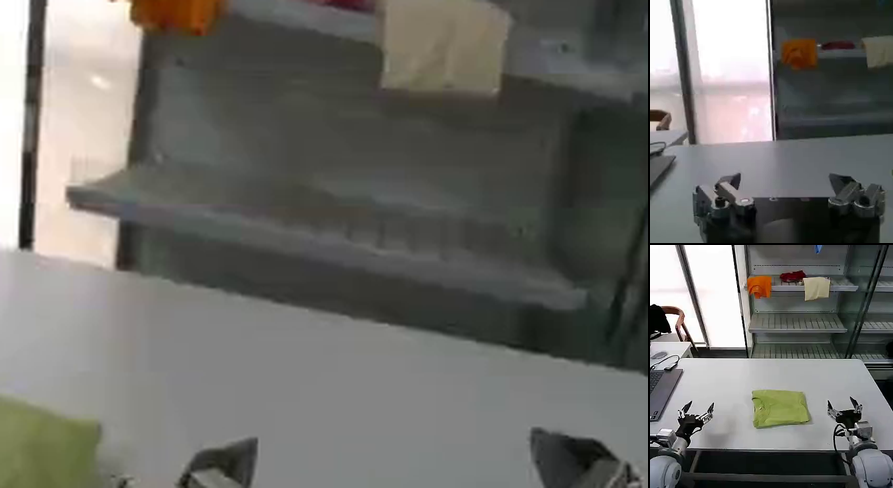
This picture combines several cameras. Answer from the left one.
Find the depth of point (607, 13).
The depth is 1.40 m.
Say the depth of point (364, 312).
1.54 m or so.
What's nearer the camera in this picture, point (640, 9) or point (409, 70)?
point (409, 70)
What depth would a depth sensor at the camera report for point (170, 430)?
0.41 m from the camera.
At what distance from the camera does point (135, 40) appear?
About 1.69 m from the camera.
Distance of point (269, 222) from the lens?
Around 1.23 m.
